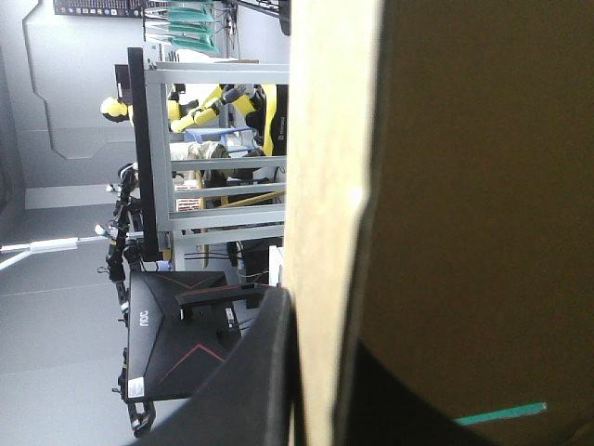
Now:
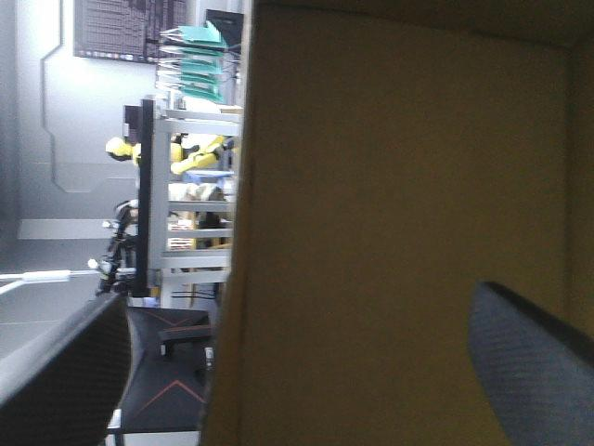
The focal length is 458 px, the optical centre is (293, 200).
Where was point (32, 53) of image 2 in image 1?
[11, 14]
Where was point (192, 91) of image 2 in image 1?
[183, 42]
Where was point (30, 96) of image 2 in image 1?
[16, 61]
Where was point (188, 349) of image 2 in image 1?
[208, 312]
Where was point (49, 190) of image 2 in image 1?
[49, 159]
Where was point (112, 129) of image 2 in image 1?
[106, 91]
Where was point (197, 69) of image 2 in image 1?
[186, 17]
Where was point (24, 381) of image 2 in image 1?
on the gripper
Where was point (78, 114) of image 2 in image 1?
[68, 77]
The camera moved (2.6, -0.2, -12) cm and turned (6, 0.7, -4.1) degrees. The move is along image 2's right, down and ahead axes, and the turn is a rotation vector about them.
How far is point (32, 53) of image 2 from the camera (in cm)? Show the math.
Same point in image 1: (11, 14)
Lens distortion: small
With the camera's turn undone = (11, 14) rotated by (-6, -0.7, 4.1) degrees = (26, 48)
Disparity in x = 26 − 32 = -6 px, too small to triangulate
Estimated depth ≈ 416.7 cm
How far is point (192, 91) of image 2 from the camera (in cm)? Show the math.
Same point in image 1: (183, 42)
Lens distortion: small
With the camera's turn undone = (183, 42) rotated by (-6, -0.7, 4.1) degrees = (190, 86)
Disparity in y = 86 − 91 = -5 px, too small to triangulate
Estimated depth ≈ 295.7 cm
